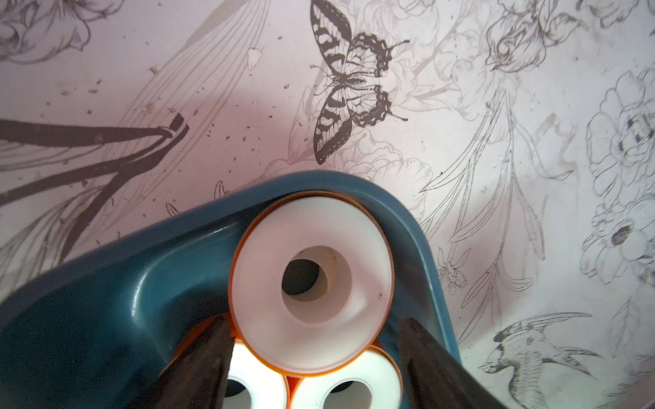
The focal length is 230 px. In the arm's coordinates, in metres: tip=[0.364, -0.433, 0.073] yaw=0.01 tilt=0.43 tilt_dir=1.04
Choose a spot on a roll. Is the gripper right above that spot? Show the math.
Roll: pixel (372, 378)
Where the gripper would land: (297, 276)
Gap right in the image ≈ 0.038 m
Gap up in the image ≈ -0.049 m
Image right, in the arm's axes = (cos(yaw), sin(yaw)) = (cos(0.01), sin(0.01)) = (1.000, 0.010)
Image up, in the arm's axes = (-sin(yaw), cos(yaw)) = (-0.010, 1.000)
Move = gap right × image right + gap up × image up = 0.038 × (1.000, 0.010) + (-0.049) × (-0.010, 1.000) = (0.038, -0.049) m
New position = tip + move = (0.364, -0.433) + (0.038, -0.049) = (0.402, -0.482) m
Length of the move = √(0.038² + (-0.049)²) = 0.062 m
Lined up (within 0.02 m)? 0.062 ≥ 0.02, so no
